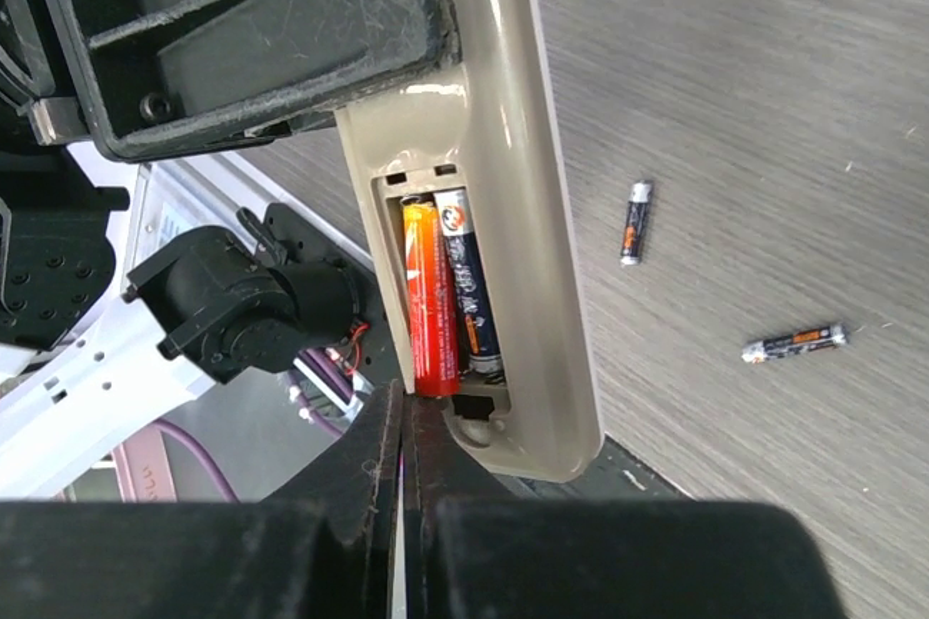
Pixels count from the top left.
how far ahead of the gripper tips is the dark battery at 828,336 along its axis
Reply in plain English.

Around 8.8 centimetres to go.

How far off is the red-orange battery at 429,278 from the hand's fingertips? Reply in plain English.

I'd put it at 3.4 centimetres.

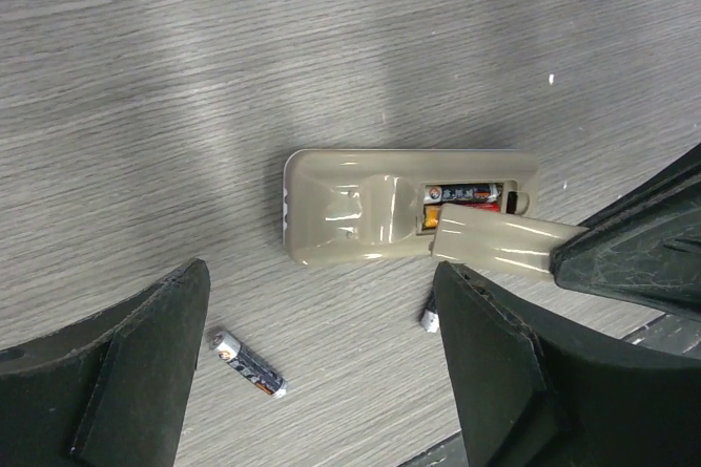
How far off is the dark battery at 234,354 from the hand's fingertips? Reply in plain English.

I'd put it at 7.3 centimetres.

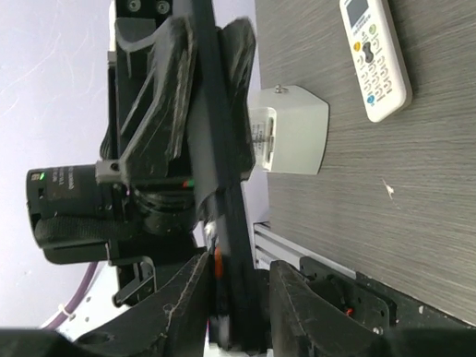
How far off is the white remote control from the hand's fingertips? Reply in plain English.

I'd put it at 26.4 centimetres.

